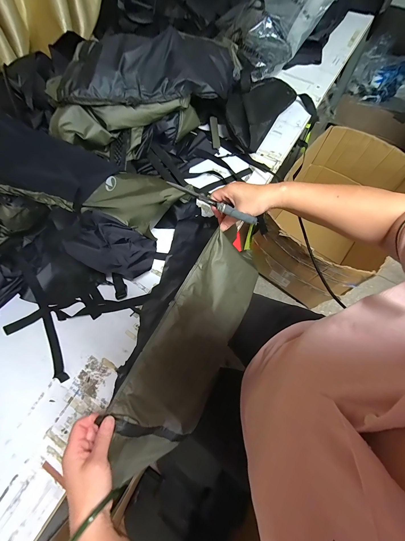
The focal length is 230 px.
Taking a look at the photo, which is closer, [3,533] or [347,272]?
[3,533]

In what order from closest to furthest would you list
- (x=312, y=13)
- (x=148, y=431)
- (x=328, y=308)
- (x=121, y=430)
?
(x=121, y=430)
(x=148, y=431)
(x=312, y=13)
(x=328, y=308)

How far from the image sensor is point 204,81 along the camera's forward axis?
0.526m

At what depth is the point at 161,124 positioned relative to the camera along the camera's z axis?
575 millimetres

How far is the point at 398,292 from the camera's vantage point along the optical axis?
240mm

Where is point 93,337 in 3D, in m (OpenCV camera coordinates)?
(-0.231, 0.141, 0.483)

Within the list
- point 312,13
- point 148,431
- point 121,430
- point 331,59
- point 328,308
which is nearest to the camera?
point 121,430

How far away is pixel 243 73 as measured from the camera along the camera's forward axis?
21.84 inches

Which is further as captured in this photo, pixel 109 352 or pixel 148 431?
pixel 109 352

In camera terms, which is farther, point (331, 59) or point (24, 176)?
point (331, 59)

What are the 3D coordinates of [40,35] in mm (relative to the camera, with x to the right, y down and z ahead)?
(-474, -689, 669)

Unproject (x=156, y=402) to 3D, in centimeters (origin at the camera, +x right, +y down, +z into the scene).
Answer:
(-7.6, 21.6, 37.5)

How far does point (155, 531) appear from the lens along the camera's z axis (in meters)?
0.800

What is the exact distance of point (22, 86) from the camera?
580 mm

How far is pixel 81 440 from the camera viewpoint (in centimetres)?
32.9

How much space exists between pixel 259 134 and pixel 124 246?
0.431 metres

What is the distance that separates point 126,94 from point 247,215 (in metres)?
0.379

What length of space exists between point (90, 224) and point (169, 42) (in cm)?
45.1

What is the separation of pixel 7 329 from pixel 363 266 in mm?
972

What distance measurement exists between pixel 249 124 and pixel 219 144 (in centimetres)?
9.9

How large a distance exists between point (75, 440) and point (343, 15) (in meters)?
1.404

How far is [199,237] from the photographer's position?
1.643 feet

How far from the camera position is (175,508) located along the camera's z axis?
2.726ft
